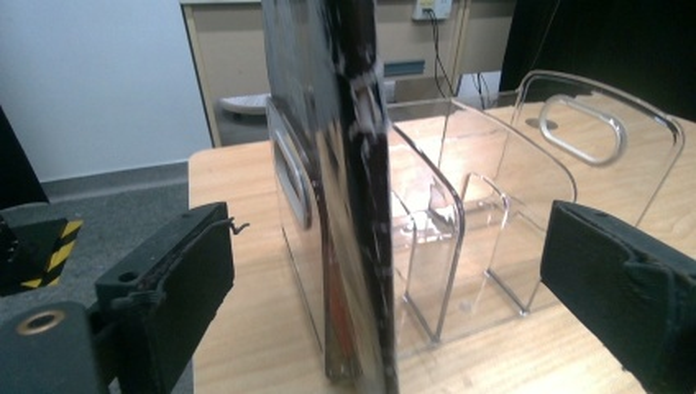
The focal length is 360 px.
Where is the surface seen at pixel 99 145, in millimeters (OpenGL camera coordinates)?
(-963, 199, -1371)

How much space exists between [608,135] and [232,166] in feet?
1.276

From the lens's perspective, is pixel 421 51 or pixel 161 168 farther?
pixel 421 51

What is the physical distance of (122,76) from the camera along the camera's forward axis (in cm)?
127.5

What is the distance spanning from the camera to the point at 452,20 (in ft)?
5.249

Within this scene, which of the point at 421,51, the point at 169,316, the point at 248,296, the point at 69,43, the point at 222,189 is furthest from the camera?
the point at 421,51

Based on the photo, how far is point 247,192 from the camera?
0.404 metres

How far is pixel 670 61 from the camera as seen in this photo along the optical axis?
1.144 m

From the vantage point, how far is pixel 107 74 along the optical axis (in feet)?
4.128

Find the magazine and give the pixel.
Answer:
(353, 197)

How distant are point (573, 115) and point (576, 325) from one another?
16.3 cm

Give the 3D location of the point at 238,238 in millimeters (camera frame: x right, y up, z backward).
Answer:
(-104, -41, -341)

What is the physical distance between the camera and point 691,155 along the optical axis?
0.502 meters

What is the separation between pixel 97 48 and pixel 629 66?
1875 millimetres

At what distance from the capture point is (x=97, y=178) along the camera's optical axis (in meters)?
1.422

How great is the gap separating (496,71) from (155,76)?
159.9 centimetres

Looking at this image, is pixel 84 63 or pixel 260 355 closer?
pixel 260 355

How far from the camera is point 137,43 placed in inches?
48.63
